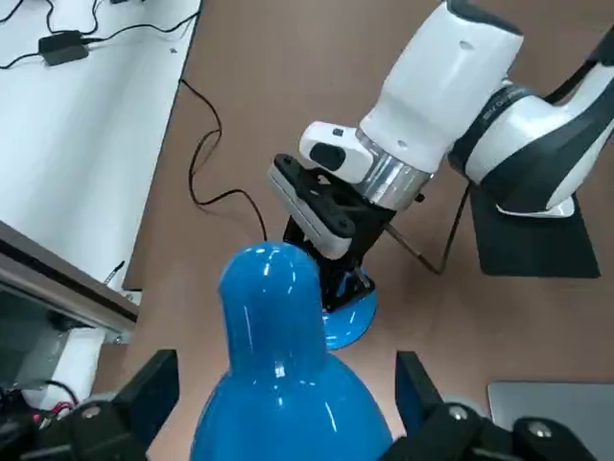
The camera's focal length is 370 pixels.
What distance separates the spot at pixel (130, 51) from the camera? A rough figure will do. approximately 80 cm
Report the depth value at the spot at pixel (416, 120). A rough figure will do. approximately 32 cm
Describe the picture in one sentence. A white and black robot arm with a gripper reaches over a brown surface beside a glossy blue rounded object, with black gripper jaws at the bottom edge.
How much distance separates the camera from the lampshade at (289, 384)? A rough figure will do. approximately 14 cm
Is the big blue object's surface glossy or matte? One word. Glossy
